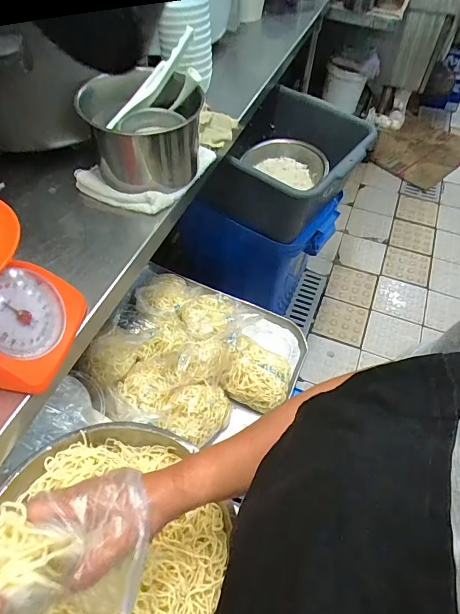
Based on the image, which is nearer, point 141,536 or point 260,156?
point 141,536

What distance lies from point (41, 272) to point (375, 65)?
1.567 metres

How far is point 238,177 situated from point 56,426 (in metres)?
0.643

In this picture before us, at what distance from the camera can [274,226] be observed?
1.006 metres

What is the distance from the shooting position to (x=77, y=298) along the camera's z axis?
51.2 centimetres

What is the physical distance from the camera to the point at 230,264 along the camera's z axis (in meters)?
1.507

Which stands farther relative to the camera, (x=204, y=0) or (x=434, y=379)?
(x=204, y=0)

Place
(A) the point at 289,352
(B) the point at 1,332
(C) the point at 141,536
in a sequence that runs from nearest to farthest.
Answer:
(C) the point at 141,536
(B) the point at 1,332
(A) the point at 289,352

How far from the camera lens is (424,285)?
1.709 metres

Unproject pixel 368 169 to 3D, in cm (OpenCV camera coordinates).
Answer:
(72.6, -72.0, 207.4)

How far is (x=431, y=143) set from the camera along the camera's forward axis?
234.8cm

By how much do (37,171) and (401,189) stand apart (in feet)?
6.210

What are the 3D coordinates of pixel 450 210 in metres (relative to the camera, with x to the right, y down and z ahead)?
(1.112, -0.486, 1.993)

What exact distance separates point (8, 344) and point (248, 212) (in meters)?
0.723

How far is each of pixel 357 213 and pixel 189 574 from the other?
1778 mm

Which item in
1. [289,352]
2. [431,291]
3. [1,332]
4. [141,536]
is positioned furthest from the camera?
[431,291]

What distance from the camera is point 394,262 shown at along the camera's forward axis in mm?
1778

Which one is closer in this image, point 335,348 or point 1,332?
point 1,332

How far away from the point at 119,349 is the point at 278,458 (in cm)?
45.7

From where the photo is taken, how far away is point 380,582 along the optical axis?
15.6cm

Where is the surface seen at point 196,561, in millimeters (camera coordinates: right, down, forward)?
(-36, 274, 426)

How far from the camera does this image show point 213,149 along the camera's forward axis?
2.503ft

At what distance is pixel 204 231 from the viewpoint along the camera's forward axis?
1319mm
